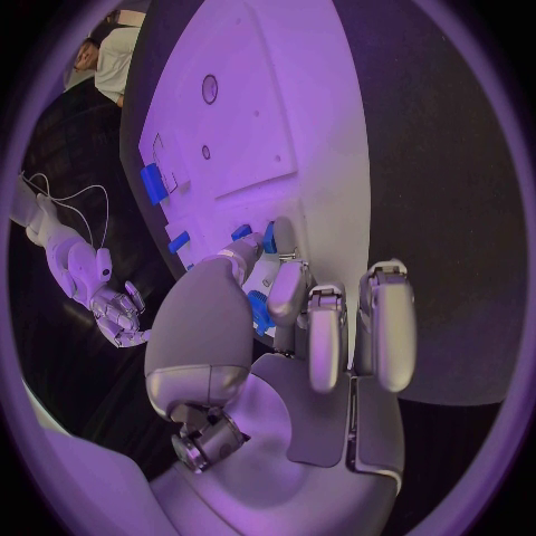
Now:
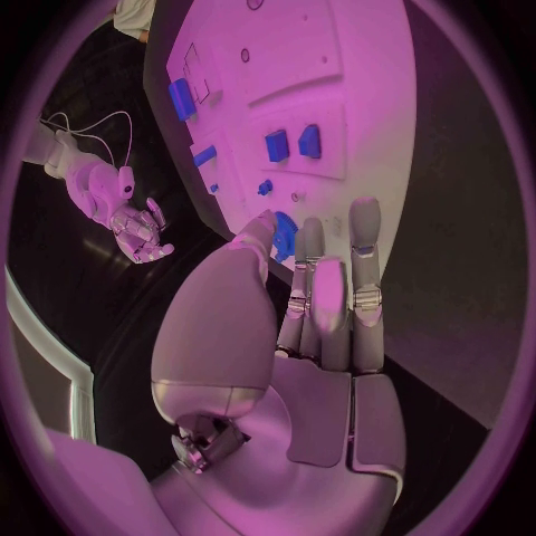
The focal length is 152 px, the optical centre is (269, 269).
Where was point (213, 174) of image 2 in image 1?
[189, 255]
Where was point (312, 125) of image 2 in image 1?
[273, 221]
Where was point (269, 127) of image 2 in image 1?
[235, 221]
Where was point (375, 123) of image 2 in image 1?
[332, 211]
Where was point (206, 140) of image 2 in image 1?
[179, 223]
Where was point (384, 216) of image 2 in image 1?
[350, 288]
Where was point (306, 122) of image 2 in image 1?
[267, 218]
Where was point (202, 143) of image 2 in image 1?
[176, 226]
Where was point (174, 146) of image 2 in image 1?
[151, 222]
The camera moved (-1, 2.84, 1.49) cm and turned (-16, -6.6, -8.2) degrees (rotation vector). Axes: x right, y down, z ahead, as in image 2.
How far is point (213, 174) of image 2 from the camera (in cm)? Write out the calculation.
In image 1: (189, 255)
Lens distortion: too large to triangulate
Depth by eye ≈ 26.5 cm
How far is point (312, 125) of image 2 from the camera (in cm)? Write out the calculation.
In image 1: (273, 221)
Lens distortion: too large to triangulate
Depth by eye ≈ 10.0 cm
